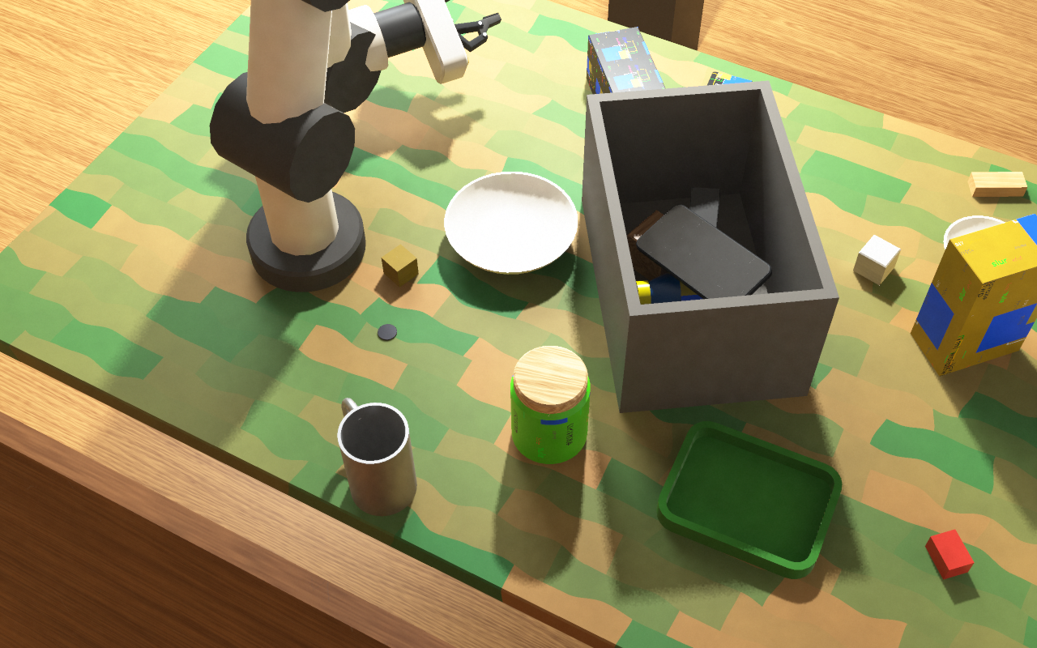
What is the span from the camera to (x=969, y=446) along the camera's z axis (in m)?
1.266

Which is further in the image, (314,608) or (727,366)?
(727,366)

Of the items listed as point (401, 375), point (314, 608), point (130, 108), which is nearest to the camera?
point (314, 608)

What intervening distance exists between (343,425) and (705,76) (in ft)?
2.367

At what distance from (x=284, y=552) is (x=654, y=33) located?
1.310 m

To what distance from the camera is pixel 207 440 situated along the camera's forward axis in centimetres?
127.9

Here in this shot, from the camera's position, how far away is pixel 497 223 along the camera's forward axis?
1447 millimetres

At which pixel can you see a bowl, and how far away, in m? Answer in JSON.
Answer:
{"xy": [510, 222], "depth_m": 1.447}

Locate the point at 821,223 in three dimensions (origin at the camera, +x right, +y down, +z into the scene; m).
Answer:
(0.355, -0.118, 1.447)

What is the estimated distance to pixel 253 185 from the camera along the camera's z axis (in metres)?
1.491

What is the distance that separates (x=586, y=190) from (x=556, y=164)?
0.111 metres

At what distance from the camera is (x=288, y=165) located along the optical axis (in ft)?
4.020

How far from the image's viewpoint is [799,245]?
124.3cm

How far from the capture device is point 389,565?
6.800ft

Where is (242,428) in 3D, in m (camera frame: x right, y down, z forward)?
(-0.287, 0.109, 1.287)

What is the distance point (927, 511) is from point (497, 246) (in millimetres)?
547

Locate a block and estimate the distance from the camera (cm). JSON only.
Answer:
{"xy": [997, 184], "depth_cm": 145.9}

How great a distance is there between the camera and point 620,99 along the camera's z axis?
133.0 cm
